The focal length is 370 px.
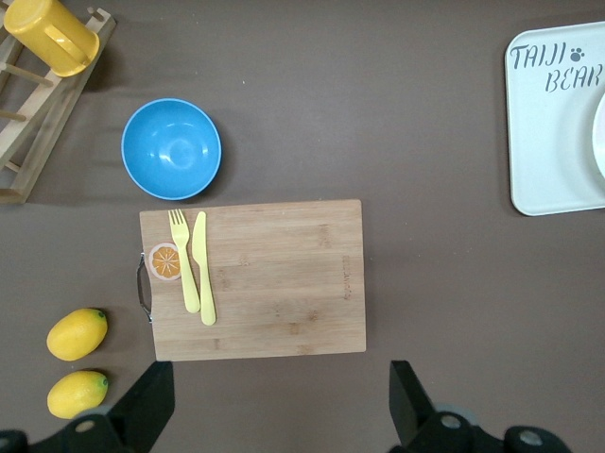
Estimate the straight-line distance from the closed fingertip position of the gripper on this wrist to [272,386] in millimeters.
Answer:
466

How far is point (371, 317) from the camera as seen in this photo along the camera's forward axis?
57.4 cm

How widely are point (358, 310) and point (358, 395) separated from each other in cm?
14.8

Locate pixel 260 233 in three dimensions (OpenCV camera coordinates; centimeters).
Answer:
(-6.7, 0.4, 54.5)

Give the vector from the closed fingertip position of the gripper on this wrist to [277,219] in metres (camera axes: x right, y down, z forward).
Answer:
(-0.031, -0.079, 0.378)

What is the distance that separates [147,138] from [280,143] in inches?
7.35

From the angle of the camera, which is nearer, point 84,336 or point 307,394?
point 84,336

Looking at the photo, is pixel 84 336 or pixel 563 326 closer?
pixel 84 336

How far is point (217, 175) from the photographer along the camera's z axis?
548mm

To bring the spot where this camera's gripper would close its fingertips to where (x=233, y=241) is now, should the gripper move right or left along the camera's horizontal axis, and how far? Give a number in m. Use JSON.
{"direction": "left", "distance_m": 0.096}

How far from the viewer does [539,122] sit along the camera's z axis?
1.764 feet

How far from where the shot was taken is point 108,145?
0.54 meters

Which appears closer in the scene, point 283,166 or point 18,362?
point 283,166

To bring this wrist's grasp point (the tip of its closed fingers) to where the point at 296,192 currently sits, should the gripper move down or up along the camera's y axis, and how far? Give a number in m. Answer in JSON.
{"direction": "up", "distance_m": 0.119}

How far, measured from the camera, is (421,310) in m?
0.57

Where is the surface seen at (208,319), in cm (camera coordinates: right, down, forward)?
(-14.8, 13.5, 55.6)

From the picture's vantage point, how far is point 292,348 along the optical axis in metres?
0.57

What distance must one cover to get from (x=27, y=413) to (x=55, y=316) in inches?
6.81

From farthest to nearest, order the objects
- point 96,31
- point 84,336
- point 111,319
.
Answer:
point 111,319 → point 84,336 → point 96,31

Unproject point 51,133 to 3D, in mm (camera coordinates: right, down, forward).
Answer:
(-362, -139, 518)

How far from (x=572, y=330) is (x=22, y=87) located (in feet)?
3.01

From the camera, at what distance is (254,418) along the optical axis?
0.59 meters

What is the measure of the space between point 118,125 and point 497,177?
22.47 inches

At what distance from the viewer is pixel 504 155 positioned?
0.55 m

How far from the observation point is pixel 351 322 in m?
0.56

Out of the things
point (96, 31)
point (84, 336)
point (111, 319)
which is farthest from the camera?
point (111, 319)

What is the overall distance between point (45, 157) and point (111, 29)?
0.679 ft
